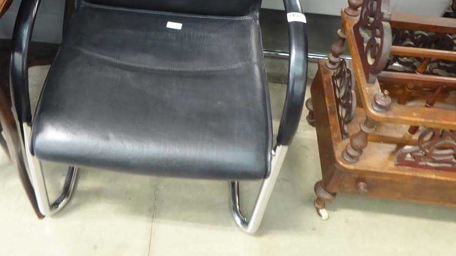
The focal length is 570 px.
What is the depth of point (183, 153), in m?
1.09
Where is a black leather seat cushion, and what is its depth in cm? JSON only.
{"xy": [156, 95], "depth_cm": 118.2}
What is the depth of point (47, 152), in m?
1.10
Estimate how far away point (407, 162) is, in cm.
126.9
